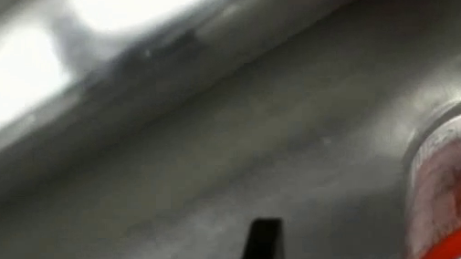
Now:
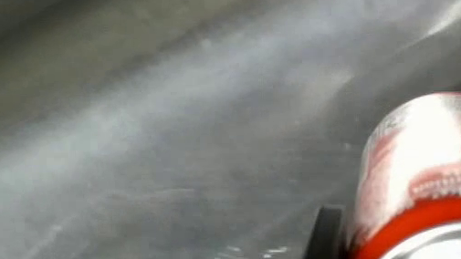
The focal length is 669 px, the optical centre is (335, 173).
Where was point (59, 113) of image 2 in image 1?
[162, 222]
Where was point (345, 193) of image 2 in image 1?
out of view
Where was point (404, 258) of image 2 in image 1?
moved
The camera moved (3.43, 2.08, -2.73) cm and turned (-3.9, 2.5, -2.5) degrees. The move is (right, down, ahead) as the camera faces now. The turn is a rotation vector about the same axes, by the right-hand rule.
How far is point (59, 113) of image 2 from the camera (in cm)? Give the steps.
In image 1: (162, 222)
Lens distortion: small
With the camera's turn undone = (162, 222) rotated by (3.9, -2.5, 2.5) degrees = (130, 168)
Disparity in x = 130 - 59 = 71 px
Pixels from centre = 130 - 335 = -205 px
Depth = (focal length * move right - pixels from centre * move ahead) / disparity = (669 * 3.43 - (-205) * (-2.73)) / 71 = (2294.67 - 559.65) / 71 = 1735.02 / 71 = 24.4 cm
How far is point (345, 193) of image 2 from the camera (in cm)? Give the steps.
In image 1: out of view, so can't triangulate
Depth ≈ 24.7 cm
